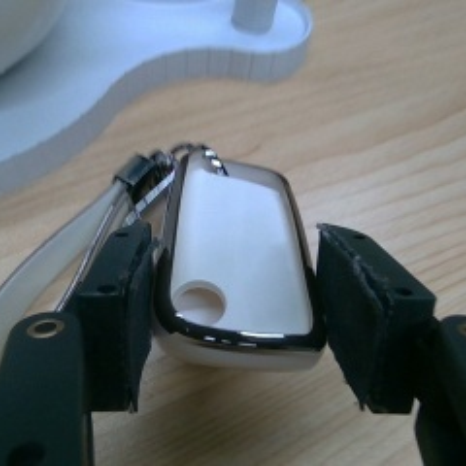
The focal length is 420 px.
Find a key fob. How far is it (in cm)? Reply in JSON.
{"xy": [237, 315], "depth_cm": 8.8}
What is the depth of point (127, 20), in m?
0.201
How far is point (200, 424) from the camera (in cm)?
11.8
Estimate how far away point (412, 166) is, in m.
0.176
